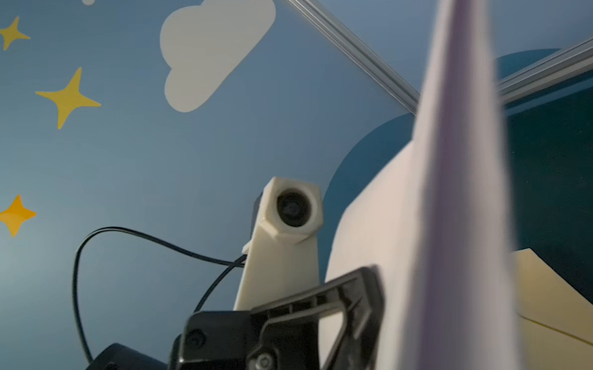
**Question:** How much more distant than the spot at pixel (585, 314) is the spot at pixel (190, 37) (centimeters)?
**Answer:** ~42.8 cm

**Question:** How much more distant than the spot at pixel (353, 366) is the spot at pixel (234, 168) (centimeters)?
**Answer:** ~61.5 cm

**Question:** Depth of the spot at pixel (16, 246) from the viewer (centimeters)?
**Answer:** ~65.3 cm

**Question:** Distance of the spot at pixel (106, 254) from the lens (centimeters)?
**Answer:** ~66.6 cm

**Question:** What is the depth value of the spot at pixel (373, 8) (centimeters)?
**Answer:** ~62.4 cm

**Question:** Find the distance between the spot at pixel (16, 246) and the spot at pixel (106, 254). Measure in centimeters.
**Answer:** ~12.9 cm

